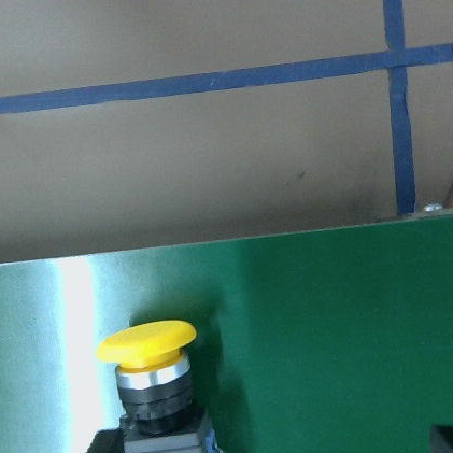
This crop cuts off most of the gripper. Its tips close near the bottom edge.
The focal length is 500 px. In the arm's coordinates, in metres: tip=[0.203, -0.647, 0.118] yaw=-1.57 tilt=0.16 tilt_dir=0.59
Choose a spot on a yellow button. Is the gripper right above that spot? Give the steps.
Yellow button: at (150, 347)
Going straight down, the gripper lands at: (276, 395)
Gap right in the image ≈ -0.048 m
Gap up in the image ≈ 0.025 m
Image right, in the arm's axes = (cos(yaw), sin(yaw)) = (cos(-1.57), sin(-1.57)) = (0.001, -1.000)
Image up, in the arm's axes = (-sin(yaw), cos(yaw)) = (1.000, 0.001)
Move = gap right × image right + gap up × image up = -0.048 × (0.001, -1.000) + 0.025 × (1.000, 0.001) = (0.025, 0.048) m
Goal = tip + move = (0.203, -0.647) + (0.025, 0.048) = (0.228, -0.599) m
Distance to move = √(0.025² + 0.048²) = 0.054 m
Lined up (within 0.02 m)? 0.054 ≥ 0.02, so no
